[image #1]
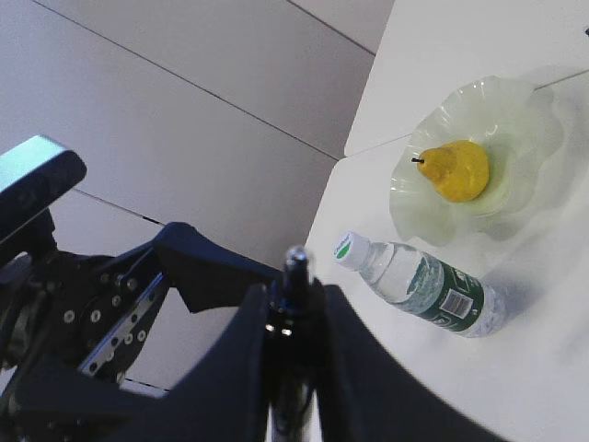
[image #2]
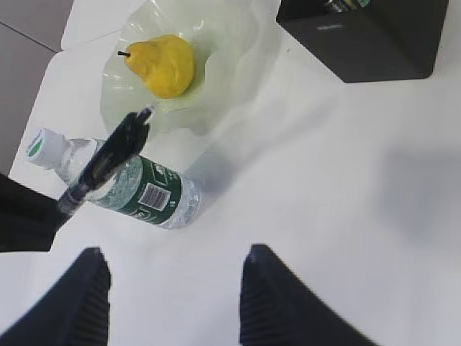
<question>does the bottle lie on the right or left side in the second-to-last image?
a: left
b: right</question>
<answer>b</answer>
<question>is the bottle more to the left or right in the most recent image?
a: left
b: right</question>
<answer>a</answer>
